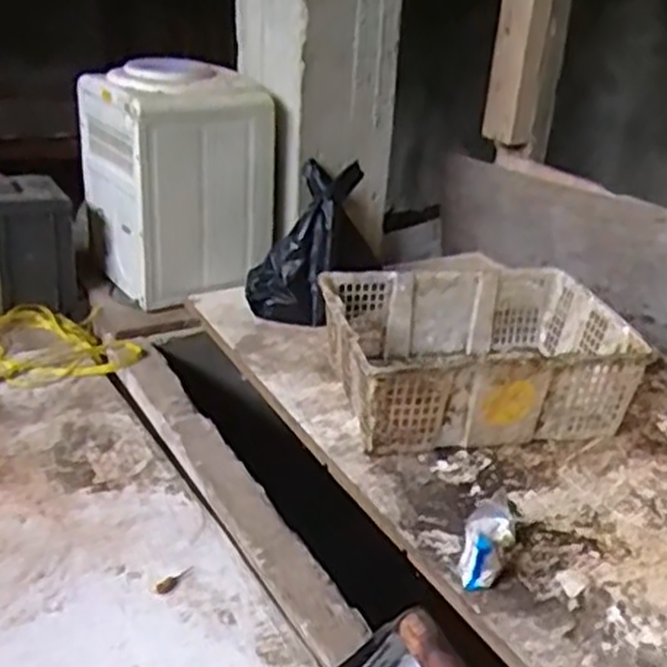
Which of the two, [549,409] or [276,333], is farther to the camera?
[276,333]

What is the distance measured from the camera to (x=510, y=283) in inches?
59.98

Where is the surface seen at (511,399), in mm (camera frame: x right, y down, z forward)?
(271, 100, 1243)

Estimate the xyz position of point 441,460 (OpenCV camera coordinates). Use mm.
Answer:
(165, 194, 1245)

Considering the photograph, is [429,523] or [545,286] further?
[545,286]

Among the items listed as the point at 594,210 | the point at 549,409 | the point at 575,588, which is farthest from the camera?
the point at 594,210

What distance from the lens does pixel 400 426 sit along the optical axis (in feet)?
4.026

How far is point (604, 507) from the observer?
1.165 meters

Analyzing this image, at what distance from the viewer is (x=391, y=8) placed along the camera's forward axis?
1698 millimetres

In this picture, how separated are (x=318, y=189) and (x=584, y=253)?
0.601 metres

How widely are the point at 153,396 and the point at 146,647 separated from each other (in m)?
0.593

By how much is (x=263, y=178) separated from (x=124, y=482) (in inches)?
31.15

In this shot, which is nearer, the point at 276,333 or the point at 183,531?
the point at 183,531

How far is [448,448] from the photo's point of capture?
126.0 cm

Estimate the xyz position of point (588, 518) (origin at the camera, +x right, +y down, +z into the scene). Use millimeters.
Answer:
(357, 259, 1137)

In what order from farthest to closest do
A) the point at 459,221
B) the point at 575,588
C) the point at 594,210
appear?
1. the point at 459,221
2. the point at 594,210
3. the point at 575,588

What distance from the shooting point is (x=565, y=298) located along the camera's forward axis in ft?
4.958

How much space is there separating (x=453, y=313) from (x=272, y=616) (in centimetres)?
71.0

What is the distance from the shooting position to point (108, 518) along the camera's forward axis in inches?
44.53

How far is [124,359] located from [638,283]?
3.362 feet

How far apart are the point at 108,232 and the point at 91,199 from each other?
122 mm

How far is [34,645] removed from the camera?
92.5 centimetres

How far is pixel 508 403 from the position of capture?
49.08 inches
